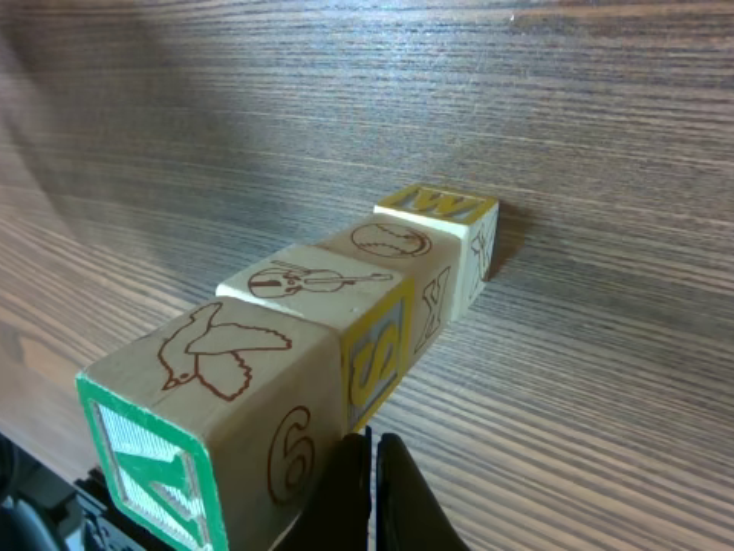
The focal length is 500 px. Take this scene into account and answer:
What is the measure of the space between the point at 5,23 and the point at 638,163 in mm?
309

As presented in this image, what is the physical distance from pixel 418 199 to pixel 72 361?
333 mm

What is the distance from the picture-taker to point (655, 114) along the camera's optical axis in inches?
4.90

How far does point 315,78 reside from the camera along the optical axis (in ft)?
0.568

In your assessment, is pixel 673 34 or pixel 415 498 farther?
pixel 673 34

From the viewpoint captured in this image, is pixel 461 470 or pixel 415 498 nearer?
pixel 415 498

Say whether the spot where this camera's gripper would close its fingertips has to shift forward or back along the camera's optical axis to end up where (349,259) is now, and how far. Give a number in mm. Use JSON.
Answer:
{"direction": "forward", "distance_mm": 19}

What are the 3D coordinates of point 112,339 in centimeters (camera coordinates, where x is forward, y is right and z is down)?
(32.4, -16.6, 4.1)

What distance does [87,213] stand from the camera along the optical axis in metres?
0.283

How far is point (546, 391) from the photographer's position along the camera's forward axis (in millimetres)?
171

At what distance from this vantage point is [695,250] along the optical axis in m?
0.131

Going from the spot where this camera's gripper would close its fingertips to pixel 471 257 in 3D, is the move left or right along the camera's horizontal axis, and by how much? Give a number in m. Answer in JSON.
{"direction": "right", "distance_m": 0.029}

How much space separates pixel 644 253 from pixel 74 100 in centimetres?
26.8

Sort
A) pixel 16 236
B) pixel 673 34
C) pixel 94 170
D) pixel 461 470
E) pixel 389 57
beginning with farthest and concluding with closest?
pixel 16 236 → pixel 94 170 → pixel 461 470 → pixel 389 57 → pixel 673 34

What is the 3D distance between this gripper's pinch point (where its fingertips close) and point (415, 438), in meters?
0.125

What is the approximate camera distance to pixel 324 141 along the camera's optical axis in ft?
0.594

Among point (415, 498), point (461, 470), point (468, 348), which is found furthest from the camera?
point (461, 470)

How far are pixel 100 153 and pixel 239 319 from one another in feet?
0.703

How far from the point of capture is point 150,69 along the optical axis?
0.215 metres

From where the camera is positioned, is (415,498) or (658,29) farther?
(658,29)

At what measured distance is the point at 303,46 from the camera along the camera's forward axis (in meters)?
0.171

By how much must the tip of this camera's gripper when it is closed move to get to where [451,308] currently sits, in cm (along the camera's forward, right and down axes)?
(4.3, 2.3, -2.5)

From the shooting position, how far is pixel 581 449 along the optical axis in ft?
0.563

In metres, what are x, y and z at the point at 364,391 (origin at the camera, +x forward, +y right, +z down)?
(0.099, 0.000, 0.023)

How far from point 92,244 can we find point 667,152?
29.3 cm

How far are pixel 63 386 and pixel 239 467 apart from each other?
40.2 cm

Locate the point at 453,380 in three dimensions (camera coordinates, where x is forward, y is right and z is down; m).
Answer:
(0.190, 0.033, 0.040)
